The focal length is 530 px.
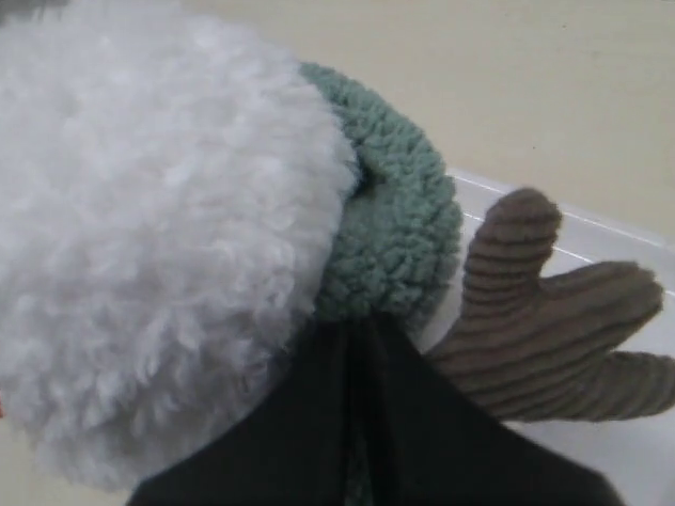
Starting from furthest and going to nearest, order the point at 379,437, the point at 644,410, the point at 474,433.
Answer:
the point at 644,410 > the point at 379,437 > the point at 474,433

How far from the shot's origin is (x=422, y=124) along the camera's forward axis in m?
0.302

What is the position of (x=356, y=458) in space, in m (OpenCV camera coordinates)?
(0.004, 0.043, 0.112)

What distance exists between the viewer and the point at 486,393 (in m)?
0.106

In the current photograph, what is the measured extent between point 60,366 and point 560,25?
0.312 m

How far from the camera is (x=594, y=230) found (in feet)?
0.745

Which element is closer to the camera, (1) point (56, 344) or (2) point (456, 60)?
(1) point (56, 344)

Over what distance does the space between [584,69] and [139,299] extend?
0.891ft

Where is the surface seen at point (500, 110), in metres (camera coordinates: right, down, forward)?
(0.089, -0.078, 0.286)

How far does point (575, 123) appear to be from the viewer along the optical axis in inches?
10.42

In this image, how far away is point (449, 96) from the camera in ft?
1.002

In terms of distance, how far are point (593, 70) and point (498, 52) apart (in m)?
0.055

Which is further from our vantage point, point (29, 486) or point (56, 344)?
point (29, 486)

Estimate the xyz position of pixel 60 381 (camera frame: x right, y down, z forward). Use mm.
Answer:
(-48, 22, 92)

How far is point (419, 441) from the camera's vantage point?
0.219 feet

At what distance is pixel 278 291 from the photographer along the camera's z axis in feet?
0.322

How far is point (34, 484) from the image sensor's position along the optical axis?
0.278m

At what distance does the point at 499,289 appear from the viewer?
102 mm

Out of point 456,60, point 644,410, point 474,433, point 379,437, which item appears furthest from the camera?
point 456,60

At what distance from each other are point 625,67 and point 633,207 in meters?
0.086

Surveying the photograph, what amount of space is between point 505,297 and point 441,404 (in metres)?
0.033

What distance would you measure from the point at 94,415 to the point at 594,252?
20.2 centimetres
